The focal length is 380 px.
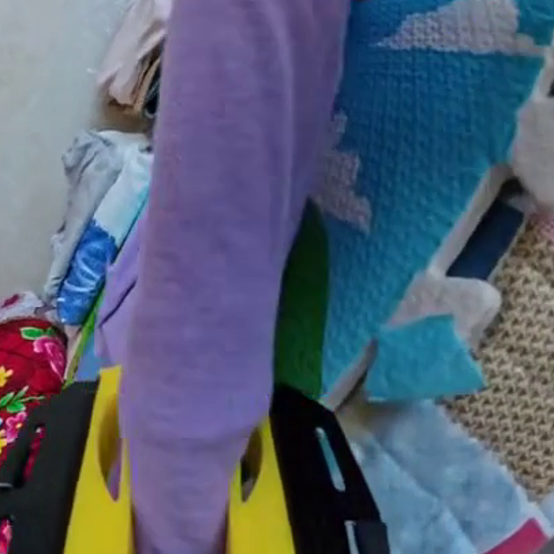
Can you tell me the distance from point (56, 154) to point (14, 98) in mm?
235

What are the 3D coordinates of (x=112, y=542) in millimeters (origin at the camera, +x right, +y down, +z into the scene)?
(-29, 49, 55)

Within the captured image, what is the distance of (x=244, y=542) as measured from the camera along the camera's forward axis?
0.201ft

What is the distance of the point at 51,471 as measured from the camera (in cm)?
6.6

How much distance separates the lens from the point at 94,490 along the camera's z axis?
0.212 feet

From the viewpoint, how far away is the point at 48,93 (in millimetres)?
1016

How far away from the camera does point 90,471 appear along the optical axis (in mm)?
69

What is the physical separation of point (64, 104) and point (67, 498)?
51.46 inches

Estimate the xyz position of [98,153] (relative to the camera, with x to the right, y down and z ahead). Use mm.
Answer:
(-445, -344, 928)

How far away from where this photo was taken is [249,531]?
0.06 metres

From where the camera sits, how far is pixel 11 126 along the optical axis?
100.1 centimetres

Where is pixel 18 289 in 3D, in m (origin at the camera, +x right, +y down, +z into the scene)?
(-0.918, 0.009, 1.178)

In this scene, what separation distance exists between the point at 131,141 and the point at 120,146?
3.0cm

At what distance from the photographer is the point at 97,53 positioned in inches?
40.68

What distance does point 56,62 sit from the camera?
991 mm
